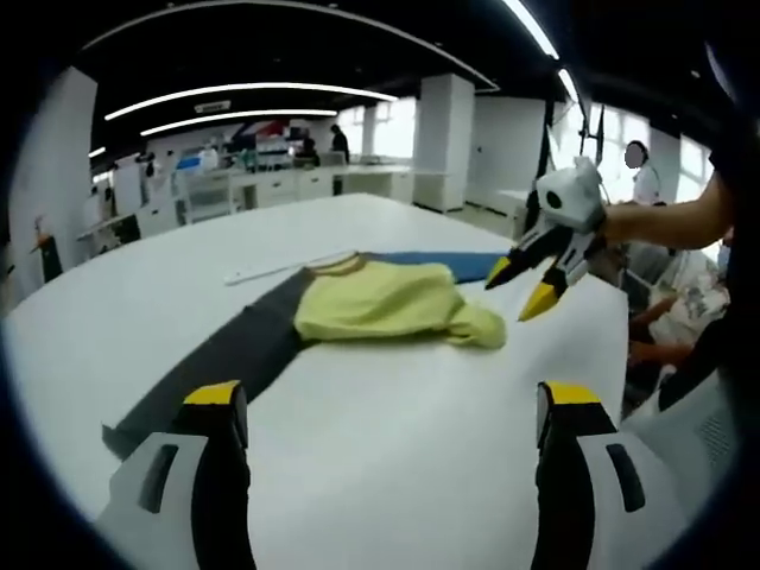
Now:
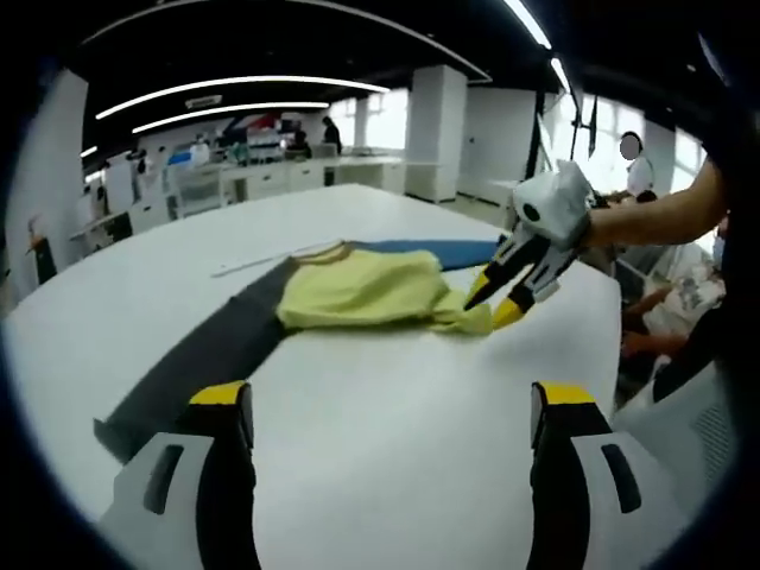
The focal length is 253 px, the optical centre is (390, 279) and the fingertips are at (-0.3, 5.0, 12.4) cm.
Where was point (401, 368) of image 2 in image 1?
[419, 380]
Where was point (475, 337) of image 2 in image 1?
[490, 350]
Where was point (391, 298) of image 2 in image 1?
[409, 311]
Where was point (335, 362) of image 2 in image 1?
[355, 374]
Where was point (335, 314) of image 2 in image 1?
[355, 326]
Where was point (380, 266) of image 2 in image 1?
[398, 279]
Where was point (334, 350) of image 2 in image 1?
[353, 363]
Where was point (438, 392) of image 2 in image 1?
[455, 403]
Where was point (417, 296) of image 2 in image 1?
[434, 309]
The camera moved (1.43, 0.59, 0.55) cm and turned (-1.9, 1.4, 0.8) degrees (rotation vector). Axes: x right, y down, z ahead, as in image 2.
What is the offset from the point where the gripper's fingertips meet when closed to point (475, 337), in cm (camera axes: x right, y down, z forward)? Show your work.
Match in image 1: (490, 350)
Lens distortion: small
Corrected for the turn = (490, 350) rotated by (1.9, -1.4, -0.8) degrees = (483, 339)
Shift in x = 483 - 475 = 8 px, too small to triangulate
Depth by eye: about 29.3 cm
Right of the camera: about 10.4 cm
Down from the camera: about 7.2 cm
Offset = (right, down, depth) - fingertips = (10.4, 7.2, 29.3) - (-0.3, 5.0, 12.4) = (10.7, 2.2, 16.9) cm
Between the fingers? no
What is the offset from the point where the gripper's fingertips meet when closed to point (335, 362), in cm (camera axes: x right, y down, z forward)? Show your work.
Match in image 1: (355, 374)
Lens distortion: too large to triangulate
Depth by eye: about 24.9 cm
Right of the camera: about -5.8 cm
Down from the camera: about 8.7 cm
Offset = (right, down, depth) - fingertips = (-5.8, 8.7, 24.9) - (-0.3, 5.0, 12.4) = (-5.5, 3.7, 12.5) cm
Between the fingers? no
